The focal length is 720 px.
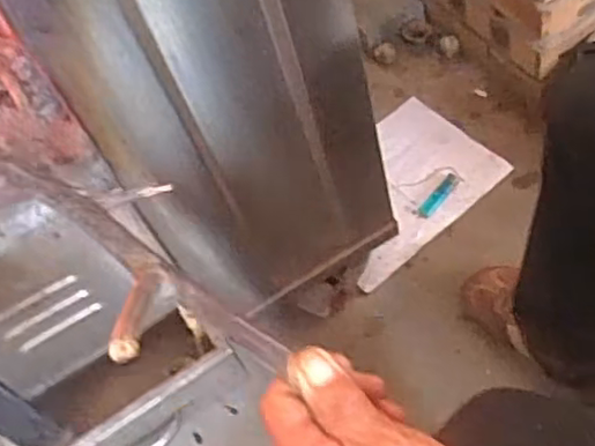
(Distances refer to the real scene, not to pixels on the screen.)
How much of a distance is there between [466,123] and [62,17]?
67.6 centimetres

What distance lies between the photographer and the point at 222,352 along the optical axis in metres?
0.70

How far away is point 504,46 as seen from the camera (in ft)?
3.25

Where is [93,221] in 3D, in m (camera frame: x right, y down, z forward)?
(-0.096, -0.001, 0.379)

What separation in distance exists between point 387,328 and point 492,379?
0.14m

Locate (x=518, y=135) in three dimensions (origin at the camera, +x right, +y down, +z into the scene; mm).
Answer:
(319, -126, 1002)

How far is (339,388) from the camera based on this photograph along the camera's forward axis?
12.19 inches

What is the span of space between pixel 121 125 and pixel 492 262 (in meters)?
0.52

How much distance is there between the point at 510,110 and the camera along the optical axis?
1.03 metres

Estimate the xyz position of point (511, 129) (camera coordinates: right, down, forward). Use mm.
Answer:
(312, -136, 1016)

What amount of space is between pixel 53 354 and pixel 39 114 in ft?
0.68

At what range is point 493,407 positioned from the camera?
39.8cm

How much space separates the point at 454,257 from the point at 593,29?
0.38 metres

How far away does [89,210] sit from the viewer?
0.38 metres

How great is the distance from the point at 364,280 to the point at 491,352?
192mm

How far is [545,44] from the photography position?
35.76 inches

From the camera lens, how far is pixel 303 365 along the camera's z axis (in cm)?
31.9

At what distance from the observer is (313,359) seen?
318 millimetres
